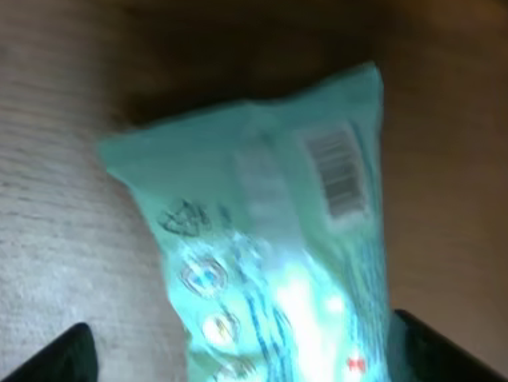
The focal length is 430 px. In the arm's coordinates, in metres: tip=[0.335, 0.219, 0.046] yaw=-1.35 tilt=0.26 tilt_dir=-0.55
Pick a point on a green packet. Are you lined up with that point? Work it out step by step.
Green packet: pixel (251, 178)
Where the gripper would land: (215, 309)
Gap right in the image ~ 0.009 m
Gap up in the image ~ 0.034 m
Image right, in the arm's axes = (cos(yaw), sin(yaw)) = (cos(-1.35), sin(-1.35)) = (0.219, -0.976)
Image up, in the arm's axes = (-sin(yaw), cos(yaw)) = (0.976, 0.219)
Move = gap right * image right + gap up * image up = 0.009 * (0.219, -0.976) + 0.034 * (0.976, 0.219) = (0.035, -0.001) m
Goal = tip + move = (0.335, 0.219) + (0.035, -0.001) = (0.370, 0.218) m
Distance to move = sqrt(0.035**2 + (-0.001)**2) = 0.035 m
Lined up (within 0.02 m)? 0.035 >= 0.02, so no
